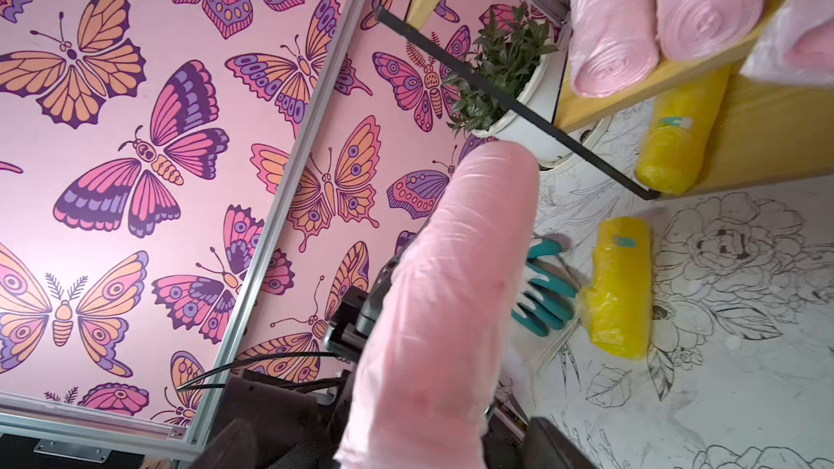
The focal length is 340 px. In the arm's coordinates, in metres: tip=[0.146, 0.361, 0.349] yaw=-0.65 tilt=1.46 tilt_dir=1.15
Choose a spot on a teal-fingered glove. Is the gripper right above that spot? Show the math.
Teal-fingered glove: at (543, 312)
Where the gripper would land: (469, 458)
Gap right in the picture ≈ -0.133 m (as if seen from straight overhead; perspective puts the point's pixel right of the landing spot)
Gap up in the picture ≈ 0.248 m
Picture right, in the arm's axes = (cos(yaw), sin(yaw)) = (cos(-0.65), sin(-0.65)) = (0.796, -0.605)
Picture up, in the arm's axes = (-sin(yaw), cos(yaw)) = (0.605, 0.796)
Move = gap right * picture right + gap up * picture up = -0.133 * (0.796, -0.605) + 0.248 * (0.605, 0.796) = (0.044, 0.278) m
Target = tip + move = (0.146, 0.361) + (0.044, 0.278) = (0.190, 0.639) m
Length of the move = sqrt(0.044^2 + 0.278^2) = 0.281 m
Lined up (within 0.02 m)? 0.281 >= 0.02, so no
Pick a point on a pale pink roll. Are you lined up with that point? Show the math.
Pale pink roll: at (612, 49)
Where the gripper would land: (469, 458)
Gap right in the picture ≈ 0.111 m
Gap up in the picture ≈ 0.234 m
Picture right, in the arm's axes = (cos(yaw), sin(yaw)) = (cos(-0.65), sin(-0.65)) = (0.796, -0.605)
Picture up, in the arm's axes = (-sin(yaw), cos(yaw)) = (0.605, 0.796)
Move = gap right * picture right + gap up * picture up = 0.111 * (0.796, -0.605) + 0.234 * (0.605, 0.796) = (0.230, 0.119) m
Target = tip + move = (0.146, 0.361) + (0.230, 0.119) = (0.376, 0.480) m
Length of the move = sqrt(0.230^2 + 0.119^2) = 0.259 m
Lined up (within 0.02 m)? 0.259 >= 0.02, so no
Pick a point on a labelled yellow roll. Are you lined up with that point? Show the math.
Labelled yellow roll: at (689, 105)
Where the gripper would land: (469, 458)
Gap right in the picture ≈ 0.119 m
Gap up in the picture ≈ 0.306 m
Picture right, in the arm's axes = (cos(yaw), sin(yaw)) = (cos(-0.65), sin(-0.65)) = (0.796, -0.605)
Picture up, in the arm's axes = (-sin(yaw), cos(yaw)) = (0.605, 0.796)
Move = gap right * picture right + gap up * picture up = 0.119 * (0.796, -0.605) + 0.306 * (0.605, 0.796) = (0.280, 0.172) m
Target = tip + move = (0.146, 0.361) + (0.280, 0.172) = (0.426, 0.533) m
Length of the move = sqrt(0.280^2 + 0.172^2) = 0.329 m
Lined up (within 0.02 m)? 0.329 >= 0.02, so no
